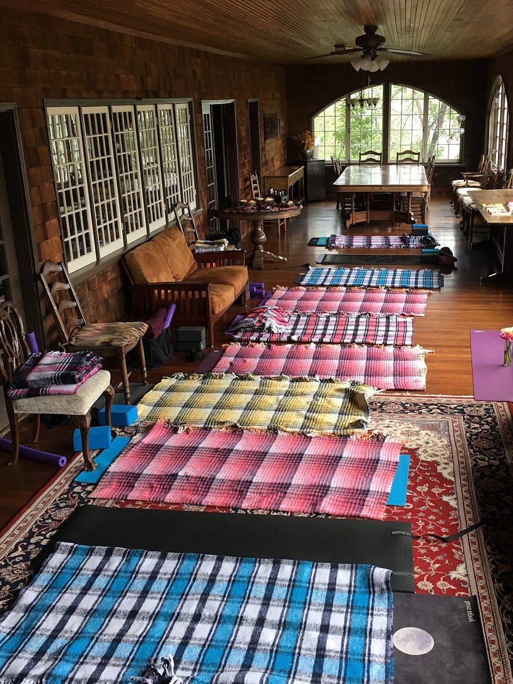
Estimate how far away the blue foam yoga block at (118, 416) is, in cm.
469.1
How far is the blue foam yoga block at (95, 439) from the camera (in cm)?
439.1
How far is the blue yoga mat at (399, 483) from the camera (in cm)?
387.9
